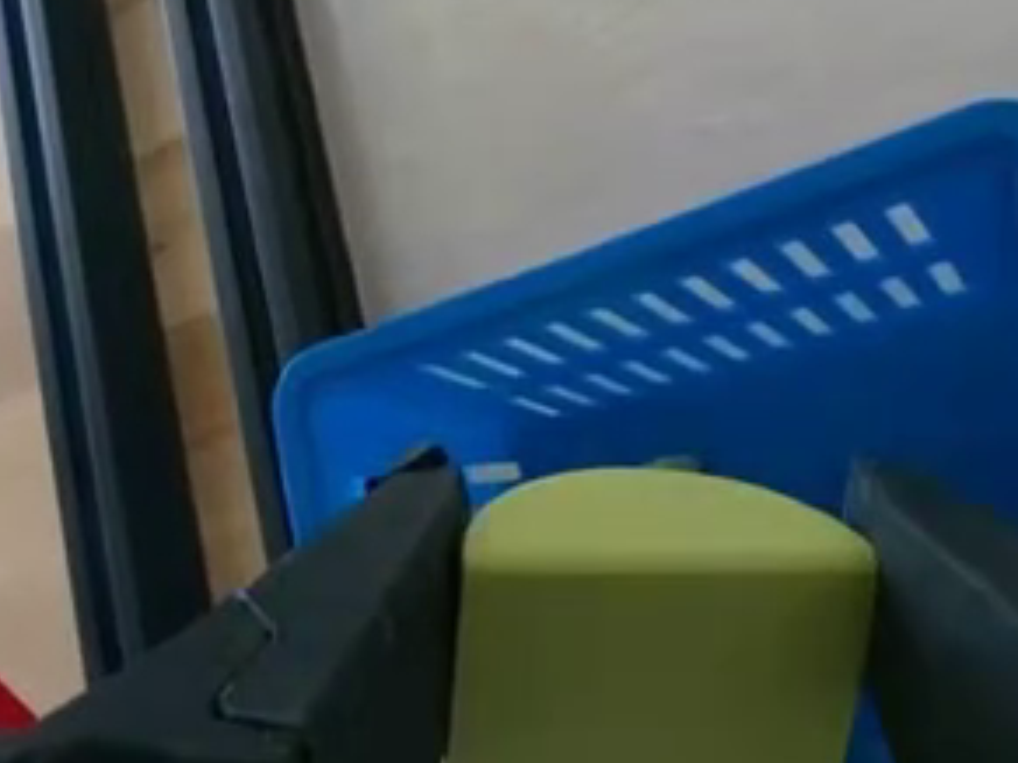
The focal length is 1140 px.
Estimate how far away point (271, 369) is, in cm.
22.6
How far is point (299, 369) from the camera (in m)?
0.161
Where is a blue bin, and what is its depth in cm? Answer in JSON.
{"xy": [967, 327], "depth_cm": 17.2}
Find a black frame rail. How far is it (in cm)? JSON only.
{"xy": [78, 120], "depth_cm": 25.2}
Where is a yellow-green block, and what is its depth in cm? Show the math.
Pixel: (659, 680)
Opposite edges: (457, 649), (857, 696)
Size in the image = √((857 - 457)² + (696 - 649)²) = 403 px
True size ≈ 3.3 cm
Distance = focal length · true size / size in the image = 1140 · 3.3 / 403 = 9.3 cm
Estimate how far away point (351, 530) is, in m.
0.087
